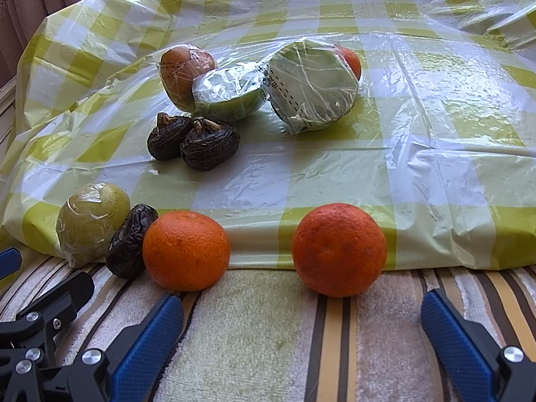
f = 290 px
Would you mind estimating how wide the orange at (339, 248) is? Measure in millimetres. Just the number.
37
Distance from camera: which is greater, the pale green fruit at (95, 210) or the striped towel at (289, 399)?
pale green fruit
